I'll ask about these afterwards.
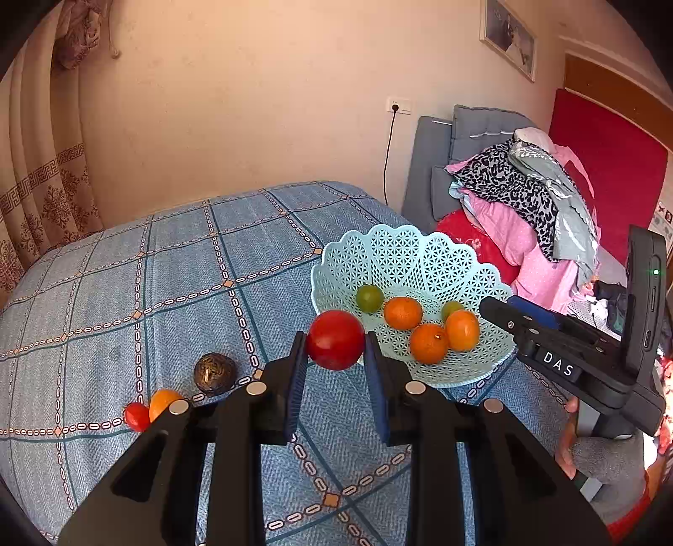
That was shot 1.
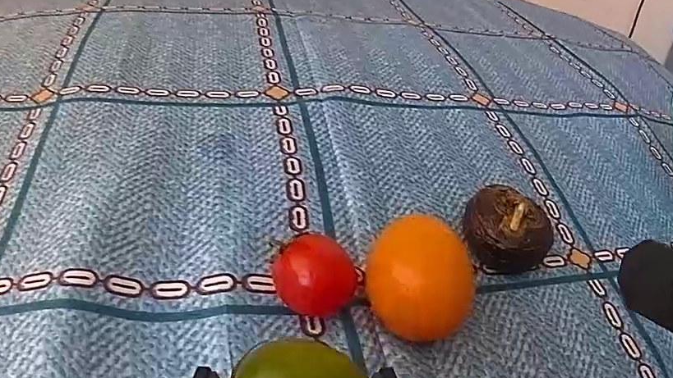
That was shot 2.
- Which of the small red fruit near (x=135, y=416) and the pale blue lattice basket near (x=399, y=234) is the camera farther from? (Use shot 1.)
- The pale blue lattice basket
